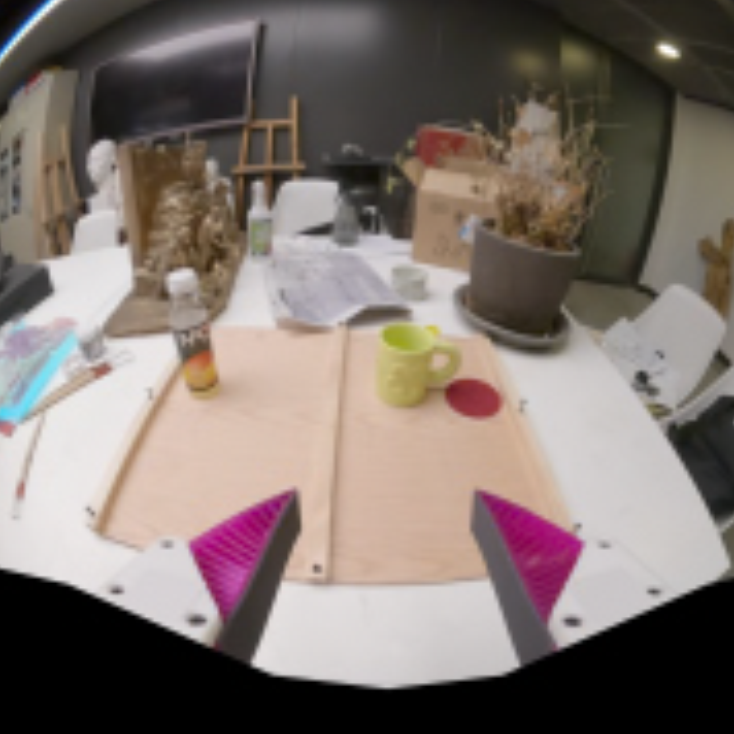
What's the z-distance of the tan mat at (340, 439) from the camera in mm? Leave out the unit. 461
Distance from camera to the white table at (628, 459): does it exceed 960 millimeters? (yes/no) no
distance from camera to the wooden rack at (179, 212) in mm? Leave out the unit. 691
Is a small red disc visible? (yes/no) yes
